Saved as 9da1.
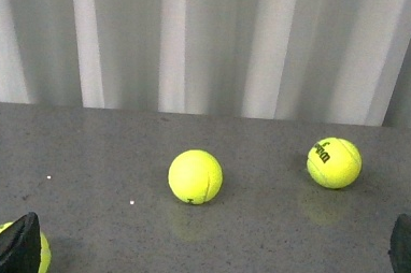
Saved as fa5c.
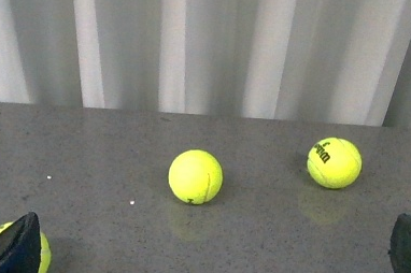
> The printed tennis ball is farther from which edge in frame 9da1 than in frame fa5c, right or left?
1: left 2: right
2
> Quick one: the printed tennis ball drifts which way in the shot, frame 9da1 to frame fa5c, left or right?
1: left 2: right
2
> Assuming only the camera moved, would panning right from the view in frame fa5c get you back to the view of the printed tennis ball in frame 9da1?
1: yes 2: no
1
